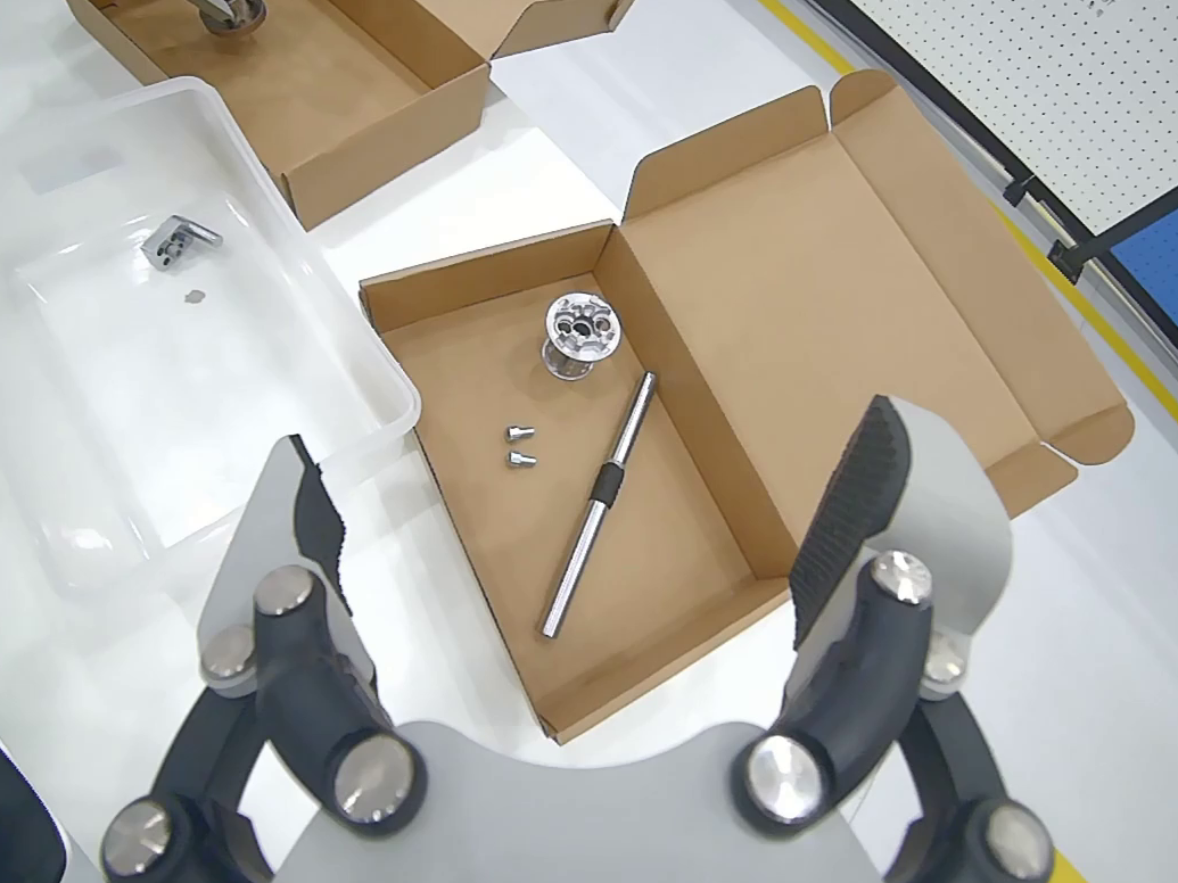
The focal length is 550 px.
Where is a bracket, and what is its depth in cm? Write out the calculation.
Position in the image: (181, 240)
Edge pixels: (145, 255), (203, 226)
Size in pixels = sqrt((203 - 145)^2 + (255 - 226)^2) = 65 px
True size: about 4.5 cm
Depth = focal length * true size / size in pixels = 550 * 4.5 / 65 = 38.1 cm
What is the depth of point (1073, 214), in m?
1.61
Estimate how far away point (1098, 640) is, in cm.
120.2
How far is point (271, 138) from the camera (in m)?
0.47
